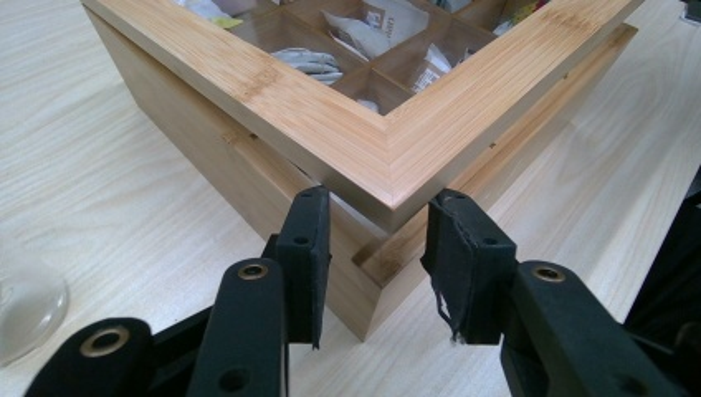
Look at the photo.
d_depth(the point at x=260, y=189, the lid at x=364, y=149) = 57 millimeters.
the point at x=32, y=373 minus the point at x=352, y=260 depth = 41 millimeters.
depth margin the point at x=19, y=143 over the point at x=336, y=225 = 122 millimeters.
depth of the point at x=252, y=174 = 142 millimeters.
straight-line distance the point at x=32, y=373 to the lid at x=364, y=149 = 186 millimeters.
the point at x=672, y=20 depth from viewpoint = 359 millimeters.
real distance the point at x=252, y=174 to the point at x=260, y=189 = 7 millimeters.
